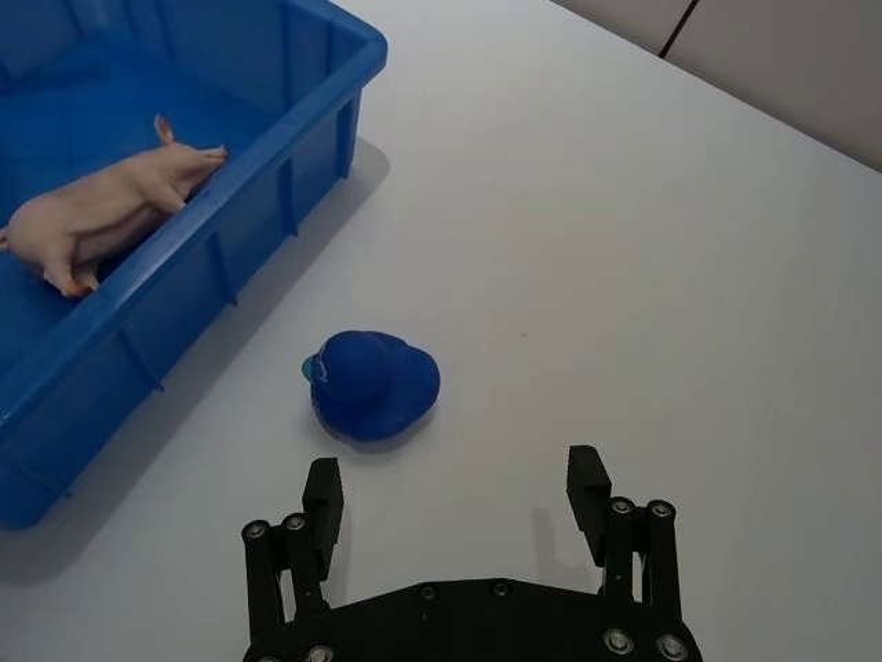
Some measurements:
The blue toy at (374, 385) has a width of 51 mm.
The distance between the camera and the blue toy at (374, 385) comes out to 199 mm.
